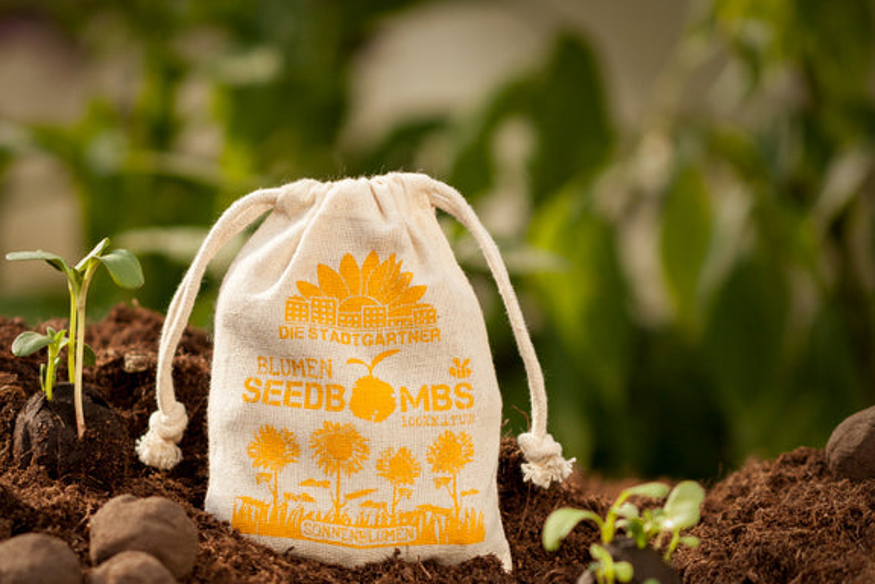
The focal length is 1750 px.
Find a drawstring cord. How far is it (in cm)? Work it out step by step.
Position in the image: (538, 434)
Edge pixels: (432, 178), (559, 479)
Size in pixels = sqrt((559 - 432)^2 + (479 - 178)^2) = 327 px
True size: about 9.8 cm
Depth = focal length * true size / size in pixels = 1750 * 9.8 / 327 = 52.4 cm
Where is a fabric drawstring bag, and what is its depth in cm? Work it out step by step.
Position in the image: (353, 377)
Edge pixels: (292, 183), (407, 554)
Size in pixels = sqrt((407 - 292)^2 + (554 - 183)^2) = 388 px
True size: about 11.3 cm
Depth = focal length * true size / size in pixels = 1750 * 11.3 / 388 = 51.0 cm
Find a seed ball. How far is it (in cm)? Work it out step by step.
Position in the image: (145, 531)
Edge pixels: (90, 520), (198, 543)
Size in pixels = sqrt((198 - 90)^2 + (543 - 520)^2) = 110 px
True size: about 2.9 cm
Depth = focal length * true size / size in pixels = 1750 * 2.9 / 110 = 46.1 cm
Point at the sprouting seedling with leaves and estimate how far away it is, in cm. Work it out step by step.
Position in the image: (78, 301)
Edge pixels: (49, 397), (101, 239)
Size in pixels = sqrt((101 - 49)^2 + (397 - 239)^2) = 166 px
True size: about 4.8 cm
Depth = focal length * true size / size in pixels = 1750 * 4.8 / 166 = 50.6 cm
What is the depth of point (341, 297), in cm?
51.0
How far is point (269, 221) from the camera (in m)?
0.528
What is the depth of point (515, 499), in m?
0.545
